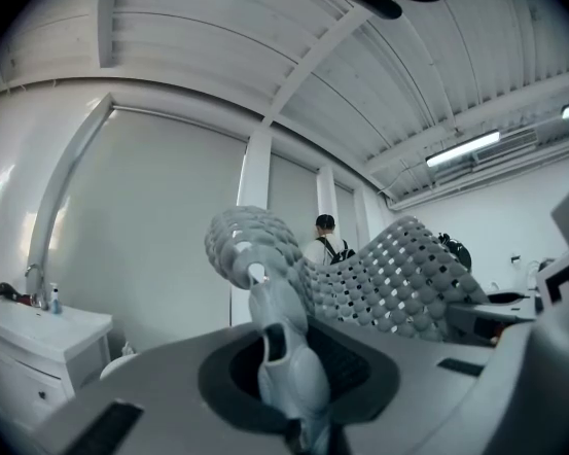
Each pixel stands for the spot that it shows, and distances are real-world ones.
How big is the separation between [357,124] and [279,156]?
1.019 meters

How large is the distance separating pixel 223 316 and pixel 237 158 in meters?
1.383

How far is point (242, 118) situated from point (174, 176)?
0.797 meters

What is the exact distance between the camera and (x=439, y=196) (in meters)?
2.096

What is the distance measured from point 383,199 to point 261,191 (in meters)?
2.501

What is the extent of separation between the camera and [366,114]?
1.434 metres

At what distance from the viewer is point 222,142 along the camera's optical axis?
138.0 centimetres

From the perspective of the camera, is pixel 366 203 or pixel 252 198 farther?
pixel 366 203

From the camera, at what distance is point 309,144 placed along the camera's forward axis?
1753 millimetres

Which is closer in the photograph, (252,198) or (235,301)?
(235,301)

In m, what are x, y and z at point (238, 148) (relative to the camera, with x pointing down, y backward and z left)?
(-0.781, -1.452, 0.463)

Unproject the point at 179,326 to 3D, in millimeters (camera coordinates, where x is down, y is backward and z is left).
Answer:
(664, -849, 742)

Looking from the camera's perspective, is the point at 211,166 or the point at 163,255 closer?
the point at 163,255

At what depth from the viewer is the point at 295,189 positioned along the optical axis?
5.786 ft

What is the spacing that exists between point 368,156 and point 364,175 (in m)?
0.290

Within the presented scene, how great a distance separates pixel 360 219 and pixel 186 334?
2459 mm

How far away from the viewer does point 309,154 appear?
175.1cm

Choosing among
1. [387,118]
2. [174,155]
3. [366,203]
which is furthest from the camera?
[366,203]

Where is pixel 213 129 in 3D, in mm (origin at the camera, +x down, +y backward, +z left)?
(-945, -1323, 687)

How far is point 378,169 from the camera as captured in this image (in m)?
1.991

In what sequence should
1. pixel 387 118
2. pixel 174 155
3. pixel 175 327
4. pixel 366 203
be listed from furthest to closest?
pixel 366 203
pixel 387 118
pixel 174 155
pixel 175 327

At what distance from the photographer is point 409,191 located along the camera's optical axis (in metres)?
2.611

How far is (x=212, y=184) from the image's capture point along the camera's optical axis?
124.5 centimetres
